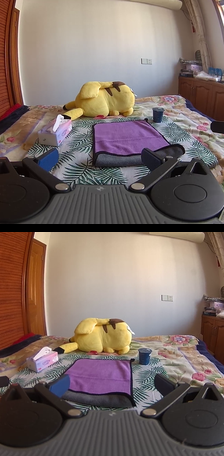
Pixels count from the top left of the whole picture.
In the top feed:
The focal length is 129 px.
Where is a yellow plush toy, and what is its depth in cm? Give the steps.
Pixel: (105, 101)
Edge pixels: (97, 81), (99, 115)
Size in the image = √((99 − 97)² + (115 − 81)²) = 34 px
True size ≈ 20.5 cm
Depth = focal length × true size / size in the image = 129 × 20.5 / 34 = 77.8 cm
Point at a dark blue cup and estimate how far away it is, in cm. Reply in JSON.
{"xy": [157, 115], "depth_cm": 58.1}
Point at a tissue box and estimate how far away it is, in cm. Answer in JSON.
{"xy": [56, 132], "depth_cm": 42.2}
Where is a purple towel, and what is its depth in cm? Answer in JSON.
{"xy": [127, 136], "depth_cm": 47.7}
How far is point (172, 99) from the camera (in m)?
0.991
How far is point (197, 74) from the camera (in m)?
1.272
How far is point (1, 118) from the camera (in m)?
0.615
